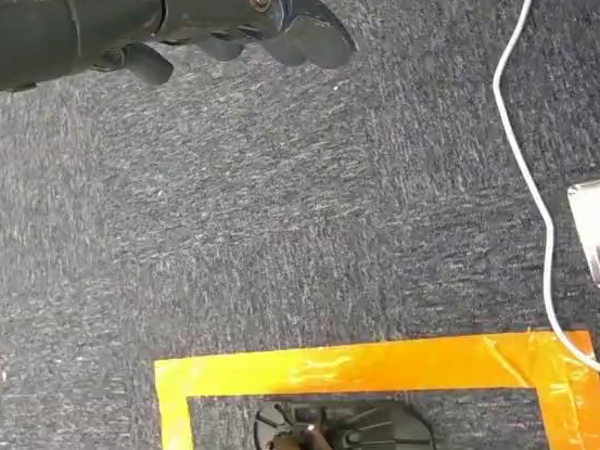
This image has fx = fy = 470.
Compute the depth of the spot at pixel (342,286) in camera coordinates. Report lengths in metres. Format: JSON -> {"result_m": 0.623}
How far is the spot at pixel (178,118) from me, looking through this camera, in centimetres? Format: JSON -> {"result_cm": 73.9}
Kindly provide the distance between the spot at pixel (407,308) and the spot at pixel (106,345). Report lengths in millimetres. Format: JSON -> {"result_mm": 515}
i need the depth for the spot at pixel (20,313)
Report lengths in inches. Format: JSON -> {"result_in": 34.4}
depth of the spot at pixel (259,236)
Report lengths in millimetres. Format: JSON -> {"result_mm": 671}
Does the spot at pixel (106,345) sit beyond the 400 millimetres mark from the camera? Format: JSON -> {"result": true}
